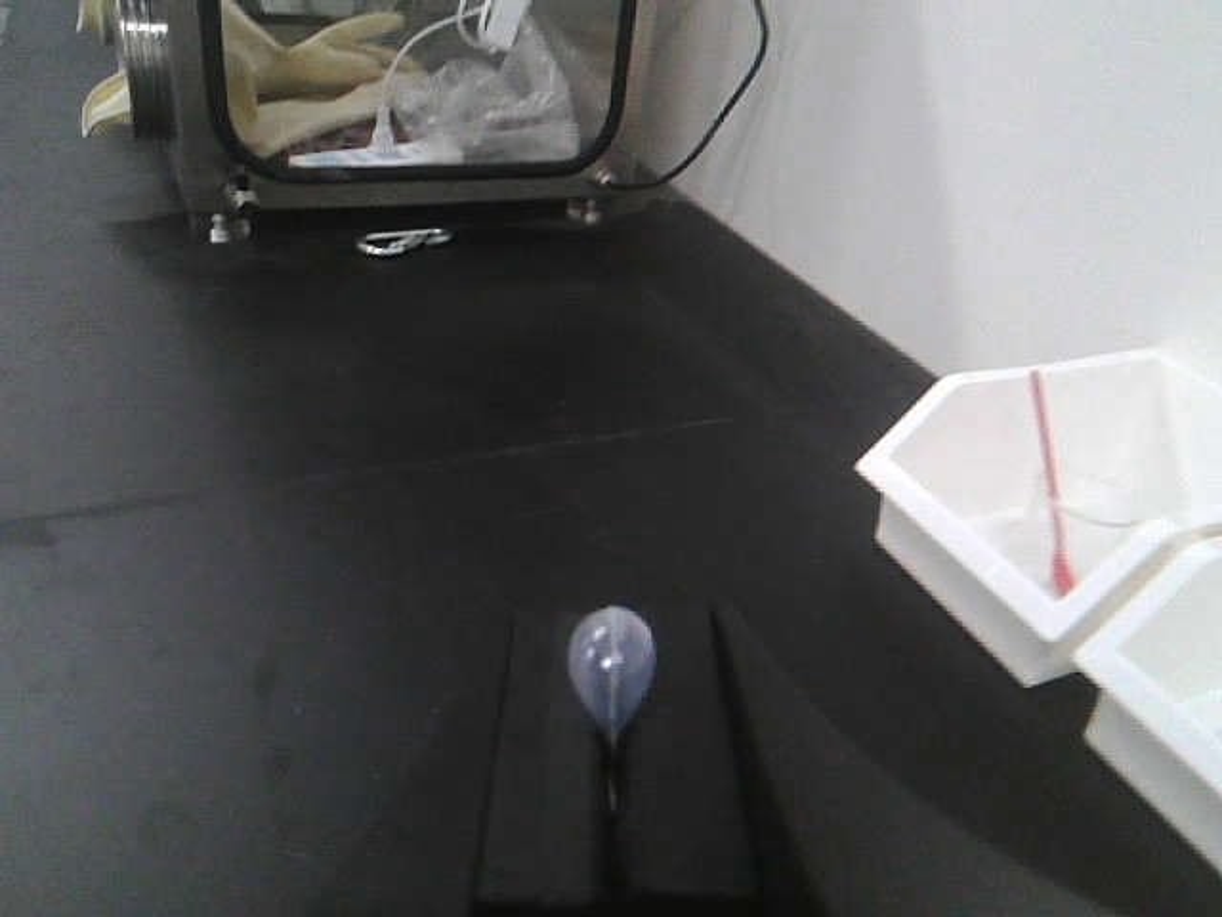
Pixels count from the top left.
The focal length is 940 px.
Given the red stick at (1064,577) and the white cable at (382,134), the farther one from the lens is the white cable.
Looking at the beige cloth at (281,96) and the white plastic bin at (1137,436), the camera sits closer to the white plastic bin.
